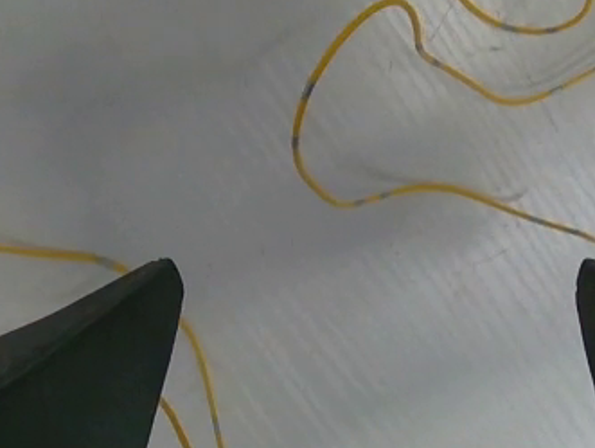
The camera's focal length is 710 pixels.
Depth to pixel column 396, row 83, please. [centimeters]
Around 18.5 centimeters.
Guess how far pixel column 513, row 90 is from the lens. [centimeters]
Close to 18.4 centimeters.
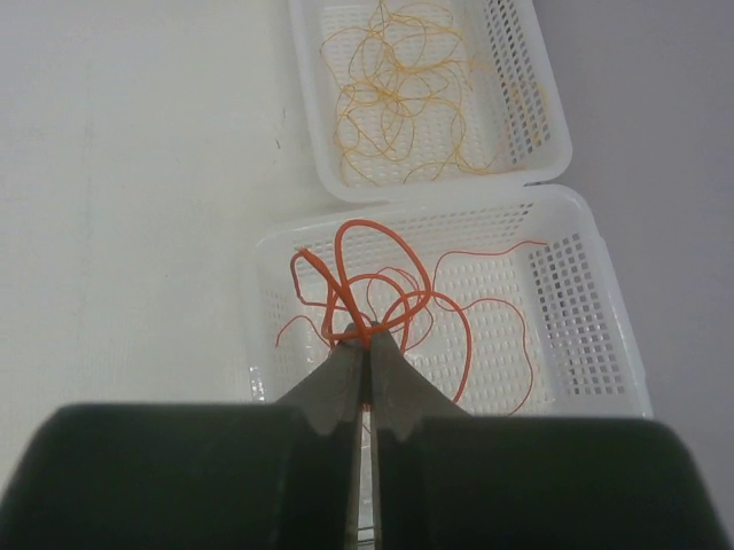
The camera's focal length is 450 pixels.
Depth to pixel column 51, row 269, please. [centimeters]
Around 47.2 centimeters.
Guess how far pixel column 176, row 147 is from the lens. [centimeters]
Close to 51.8 centimeters.
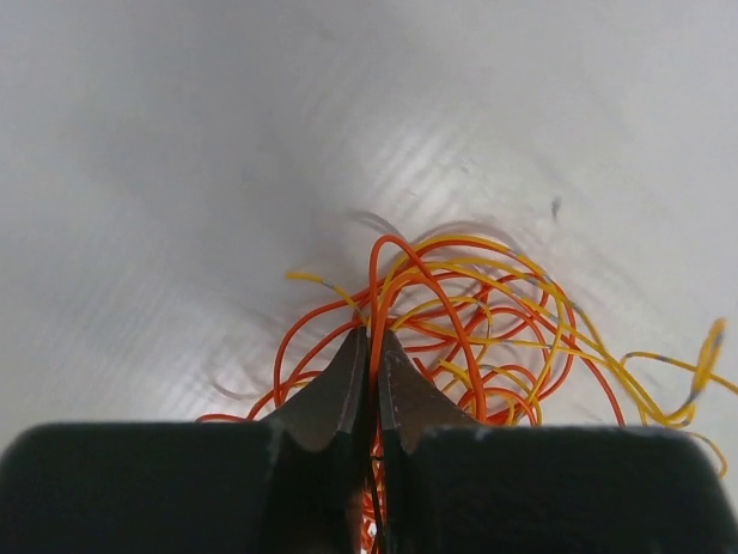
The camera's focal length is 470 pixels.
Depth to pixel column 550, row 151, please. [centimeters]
Around 13.1 centimeters.
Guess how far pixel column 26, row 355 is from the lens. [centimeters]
Close to 13.6 centimeters.
